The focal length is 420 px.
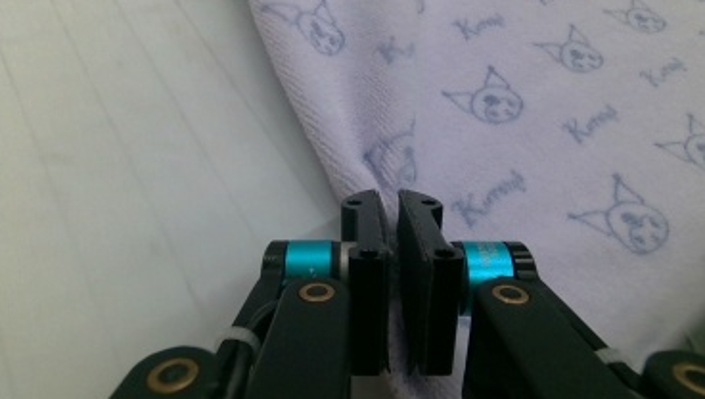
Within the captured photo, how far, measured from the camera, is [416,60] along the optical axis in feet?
0.500

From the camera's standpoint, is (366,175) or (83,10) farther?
(83,10)

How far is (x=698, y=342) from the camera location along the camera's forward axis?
10.6cm

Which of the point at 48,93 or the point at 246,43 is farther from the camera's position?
the point at 246,43

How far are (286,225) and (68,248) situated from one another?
0.181ft

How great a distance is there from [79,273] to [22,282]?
0.49 inches

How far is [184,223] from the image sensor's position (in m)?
0.112

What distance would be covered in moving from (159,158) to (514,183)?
0.107 metres

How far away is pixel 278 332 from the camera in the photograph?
2.34 inches

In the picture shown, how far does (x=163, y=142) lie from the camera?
124mm

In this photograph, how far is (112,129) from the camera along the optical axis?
124mm

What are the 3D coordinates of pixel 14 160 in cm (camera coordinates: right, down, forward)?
(-9.4, -1.1, 11.4)

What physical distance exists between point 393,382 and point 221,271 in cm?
5.2

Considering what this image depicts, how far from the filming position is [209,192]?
4.66 inches

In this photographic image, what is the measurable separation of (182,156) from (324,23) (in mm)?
66

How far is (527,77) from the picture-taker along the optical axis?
16.8 cm

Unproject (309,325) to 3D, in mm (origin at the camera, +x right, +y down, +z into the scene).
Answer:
(-6, 19, 61)

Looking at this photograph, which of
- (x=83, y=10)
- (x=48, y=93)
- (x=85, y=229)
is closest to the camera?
(x=85, y=229)

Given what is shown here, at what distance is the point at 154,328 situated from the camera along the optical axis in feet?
0.318

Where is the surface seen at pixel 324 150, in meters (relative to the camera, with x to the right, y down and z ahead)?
(-0.008, -0.013, 0.113)

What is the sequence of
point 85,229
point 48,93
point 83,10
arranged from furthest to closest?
point 83,10
point 48,93
point 85,229

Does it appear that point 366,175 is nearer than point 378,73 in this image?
Yes

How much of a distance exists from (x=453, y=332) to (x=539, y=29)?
0.160 meters
